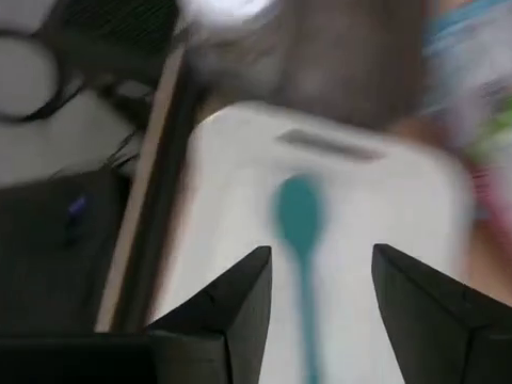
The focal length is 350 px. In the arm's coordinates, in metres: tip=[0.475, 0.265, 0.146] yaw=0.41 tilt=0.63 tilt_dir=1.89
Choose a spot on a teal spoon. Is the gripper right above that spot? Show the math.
Teal spoon: at (298, 198)
Where the gripper would land: (291, 276)
Error right in the image: about 0.005 m
Error up in the image: about 0.054 m
Image right, in the arm's axes = (cos(yaw), sin(yaw)) = (cos(0.41), sin(0.41)) = (0.917, 0.399)
Image up, in the arm's axes = (-sin(yaw), cos(yaw)) = (-0.399, 0.917)
Move = error right * image right + error up * image up = 0.005 * (0.917, 0.399) + 0.054 * (-0.399, 0.917) = (-0.017, 0.052) m
Target = tip + move = (0.475, 0.265) + (-0.017, 0.052) = (0.458, 0.317) m
Length of the move = sqrt((-0.017)^2 + 0.052^2) = 0.055 m
Lined up (within 0.02 m)? 0.055 >= 0.02, so no
